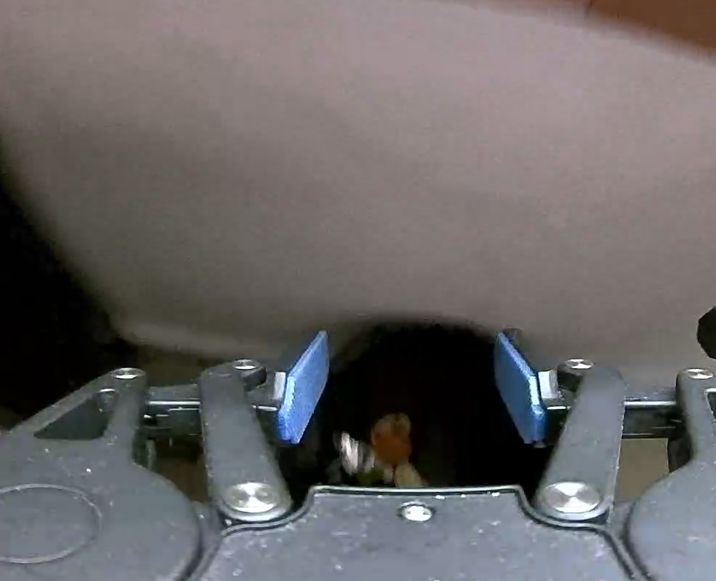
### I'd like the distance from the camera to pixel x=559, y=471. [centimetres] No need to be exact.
It's about 7 cm away.

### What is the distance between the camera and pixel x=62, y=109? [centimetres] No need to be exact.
About 29 cm from the camera.

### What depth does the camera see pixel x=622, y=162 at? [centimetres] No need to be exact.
28 cm from the camera.

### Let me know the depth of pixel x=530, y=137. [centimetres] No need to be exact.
The camera is 28 cm from pixel x=530, y=137.

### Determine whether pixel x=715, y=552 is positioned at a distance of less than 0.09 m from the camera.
yes

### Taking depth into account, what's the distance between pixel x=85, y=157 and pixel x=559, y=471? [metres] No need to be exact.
My estimate is 0.36 m.

